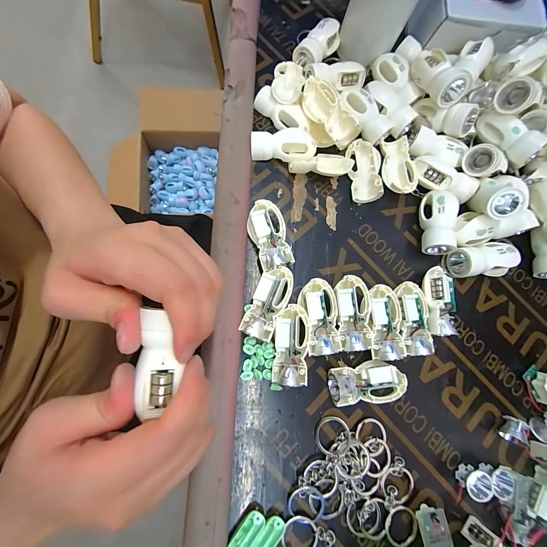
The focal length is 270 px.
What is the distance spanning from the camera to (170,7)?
1106mm

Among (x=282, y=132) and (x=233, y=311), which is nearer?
(x=233, y=311)

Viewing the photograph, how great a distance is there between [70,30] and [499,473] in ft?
8.400

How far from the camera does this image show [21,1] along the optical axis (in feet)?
4.970

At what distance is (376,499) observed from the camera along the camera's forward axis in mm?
225

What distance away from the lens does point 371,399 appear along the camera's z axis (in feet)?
0.751

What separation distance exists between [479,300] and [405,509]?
0.208 m

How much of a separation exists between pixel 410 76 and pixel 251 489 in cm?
42.9

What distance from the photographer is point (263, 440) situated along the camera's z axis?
0.738 ft

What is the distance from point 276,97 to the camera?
277mm

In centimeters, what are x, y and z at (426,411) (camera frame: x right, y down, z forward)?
(14.3, 12.8, 24.8)

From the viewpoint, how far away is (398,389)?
234 mm

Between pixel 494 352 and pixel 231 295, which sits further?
pixel 494 352

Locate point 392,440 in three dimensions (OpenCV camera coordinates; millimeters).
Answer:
(106, 149, 238)

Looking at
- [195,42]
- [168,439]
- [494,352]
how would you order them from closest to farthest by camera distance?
[168,439] < [494,352] < [195,42]

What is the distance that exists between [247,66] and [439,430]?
0.418m

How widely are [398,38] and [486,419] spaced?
415 millimetres

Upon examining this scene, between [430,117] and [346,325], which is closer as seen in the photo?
[346,325]

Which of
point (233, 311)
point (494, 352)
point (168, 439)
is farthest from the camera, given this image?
point (494, 352)

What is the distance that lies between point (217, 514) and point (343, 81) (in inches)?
16.55

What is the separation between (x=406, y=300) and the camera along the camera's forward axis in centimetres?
24.5

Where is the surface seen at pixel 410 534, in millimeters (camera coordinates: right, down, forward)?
(114, 216, 221)

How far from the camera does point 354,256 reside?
10.72 inches
